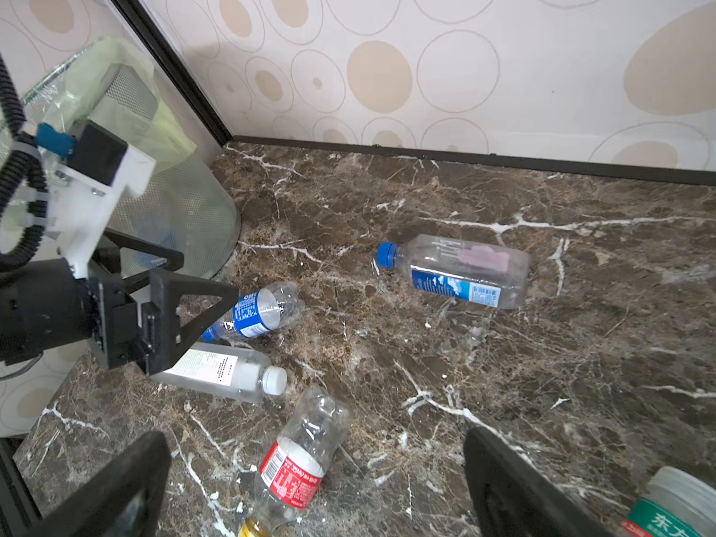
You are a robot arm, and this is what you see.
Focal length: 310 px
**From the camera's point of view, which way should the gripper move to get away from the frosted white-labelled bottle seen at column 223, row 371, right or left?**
Right

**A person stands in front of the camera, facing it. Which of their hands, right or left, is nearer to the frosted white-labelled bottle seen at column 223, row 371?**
Right

